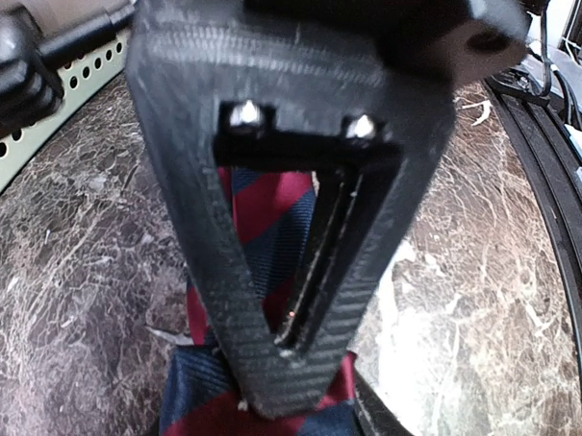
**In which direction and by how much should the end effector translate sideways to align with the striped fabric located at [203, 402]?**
left by 0.016 m

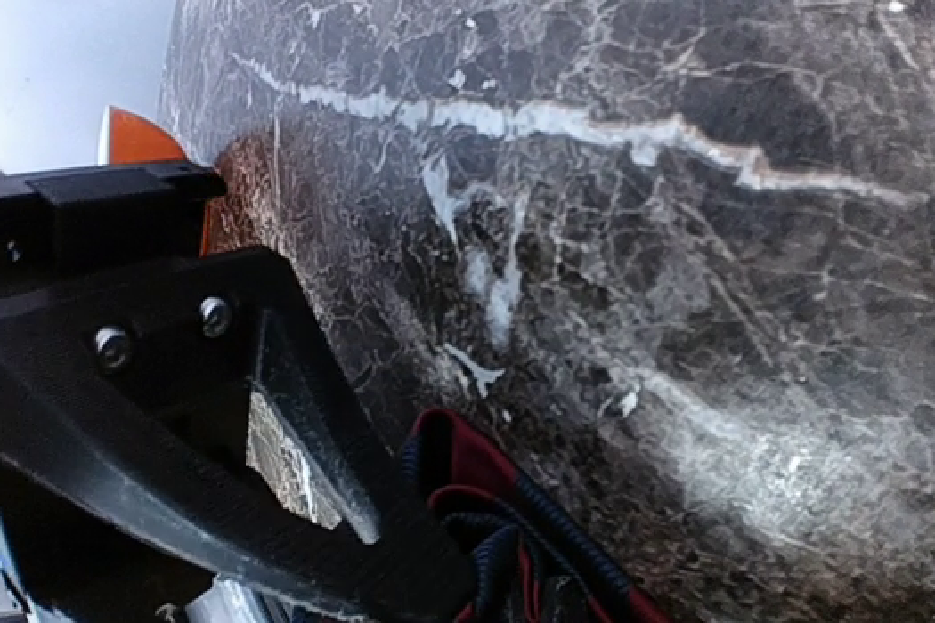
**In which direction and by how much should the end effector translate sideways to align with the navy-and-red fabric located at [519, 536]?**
left by 0.002 m

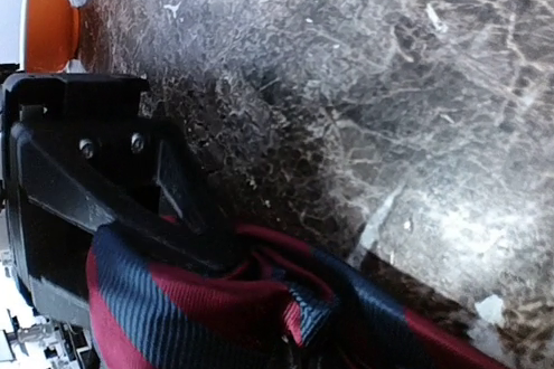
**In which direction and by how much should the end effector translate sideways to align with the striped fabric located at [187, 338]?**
left by 0.027 m

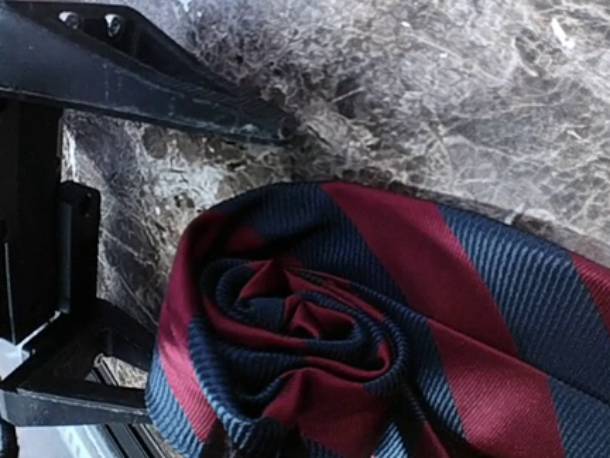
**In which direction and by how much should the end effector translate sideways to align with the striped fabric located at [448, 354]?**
right by 0.041 m

